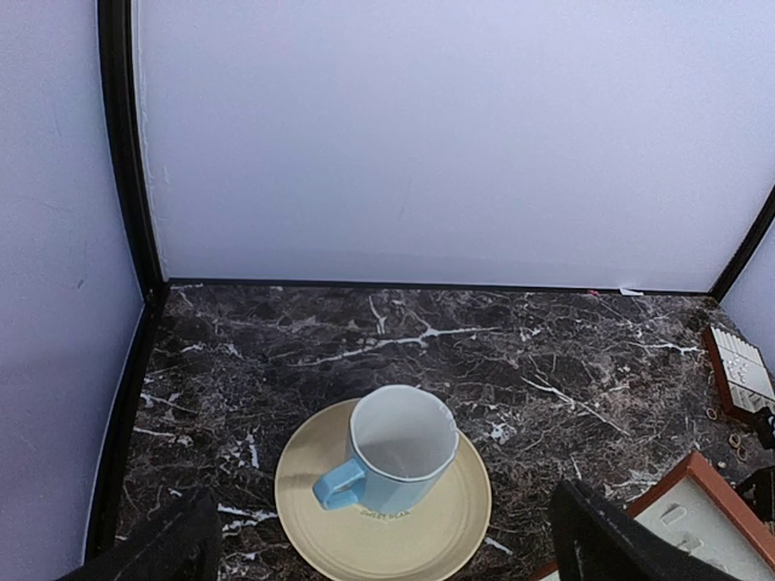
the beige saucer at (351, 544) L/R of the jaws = left
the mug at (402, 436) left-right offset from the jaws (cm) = right by 2
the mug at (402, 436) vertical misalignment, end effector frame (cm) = down by 17
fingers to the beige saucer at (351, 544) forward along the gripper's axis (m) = 0.14
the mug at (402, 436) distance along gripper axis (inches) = 8
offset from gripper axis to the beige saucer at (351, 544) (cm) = left by 3, then down by 24
